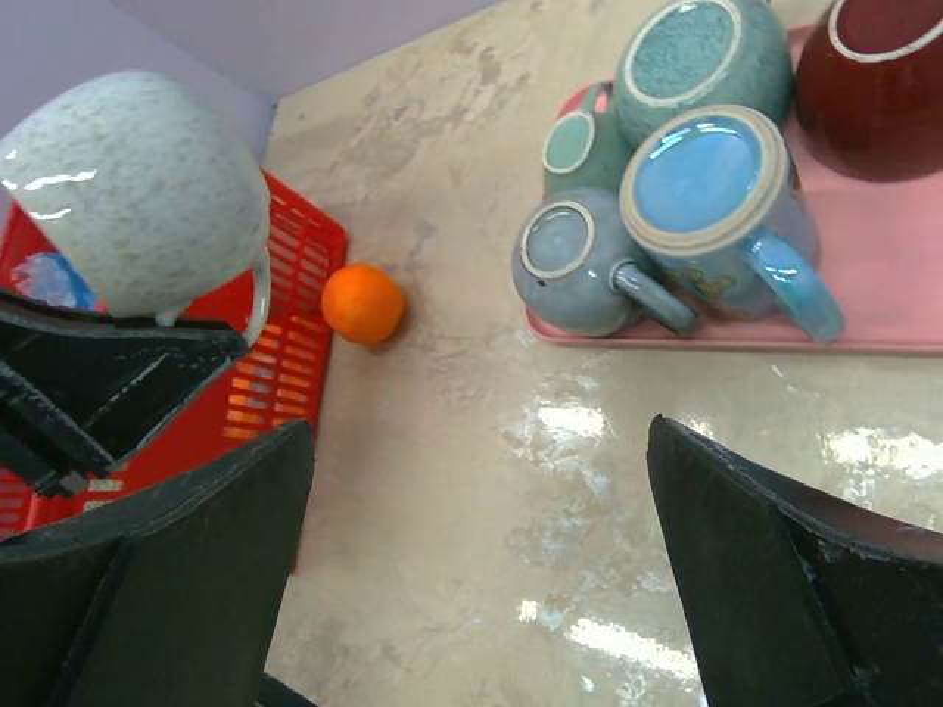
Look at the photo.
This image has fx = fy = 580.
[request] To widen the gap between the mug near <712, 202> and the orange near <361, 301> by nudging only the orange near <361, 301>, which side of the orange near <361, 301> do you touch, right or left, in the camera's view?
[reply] right
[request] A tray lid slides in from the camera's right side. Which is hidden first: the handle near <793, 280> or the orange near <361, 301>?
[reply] the handle
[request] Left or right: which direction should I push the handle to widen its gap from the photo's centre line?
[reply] right
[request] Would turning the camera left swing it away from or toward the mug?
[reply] away from
